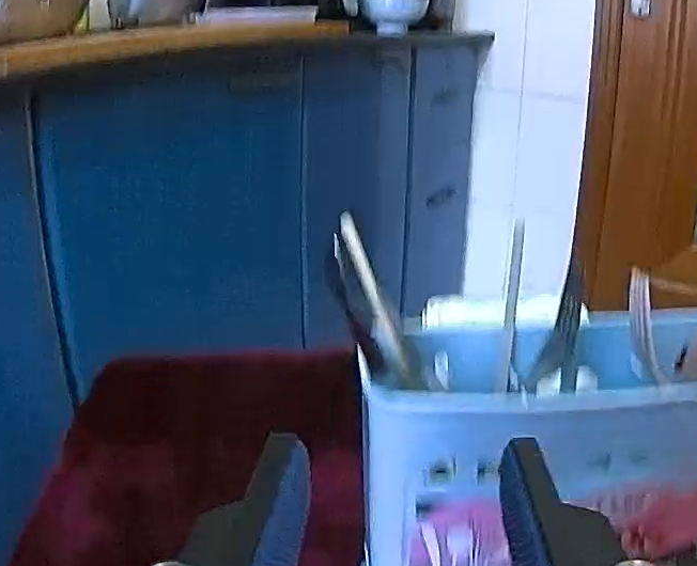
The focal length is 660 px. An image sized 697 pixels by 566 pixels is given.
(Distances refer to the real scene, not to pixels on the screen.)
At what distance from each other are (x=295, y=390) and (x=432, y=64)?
3.430ft

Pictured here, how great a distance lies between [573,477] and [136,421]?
0.323 m

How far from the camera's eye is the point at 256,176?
35.90 inches

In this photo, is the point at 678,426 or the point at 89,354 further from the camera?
the point at 89,354

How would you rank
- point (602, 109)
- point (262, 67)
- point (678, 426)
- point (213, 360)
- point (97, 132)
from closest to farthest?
point (678, 426) < point (213, 360) < point (97, 132) < point (262, 67) < point (602, 109)

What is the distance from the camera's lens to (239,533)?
93 millimetres

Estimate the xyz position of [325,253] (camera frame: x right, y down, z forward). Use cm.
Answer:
(-4.0, -5.0, 112.7)

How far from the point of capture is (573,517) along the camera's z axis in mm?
89

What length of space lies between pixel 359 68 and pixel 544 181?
0.728 metres

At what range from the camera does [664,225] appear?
149.5 centimetres

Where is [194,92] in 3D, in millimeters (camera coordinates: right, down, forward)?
(-189, -229, 758)

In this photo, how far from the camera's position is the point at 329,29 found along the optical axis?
95.6 centimetres

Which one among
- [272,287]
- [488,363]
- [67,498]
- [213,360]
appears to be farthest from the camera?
[272,287]

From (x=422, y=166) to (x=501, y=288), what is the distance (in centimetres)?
53.3

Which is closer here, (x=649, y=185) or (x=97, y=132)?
(x=97, y=132)

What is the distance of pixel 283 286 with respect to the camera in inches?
40.80

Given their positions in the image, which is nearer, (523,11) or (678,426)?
(678,426)

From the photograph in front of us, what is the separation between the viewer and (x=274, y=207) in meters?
0.966

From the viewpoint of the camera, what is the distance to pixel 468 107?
1588 millimetres

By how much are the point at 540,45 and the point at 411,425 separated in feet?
4.913

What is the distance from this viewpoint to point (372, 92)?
45.30 inches

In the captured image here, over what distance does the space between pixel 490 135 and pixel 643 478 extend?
151.4cm

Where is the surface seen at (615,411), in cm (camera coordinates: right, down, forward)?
(9.5, 4.7, 21.9)
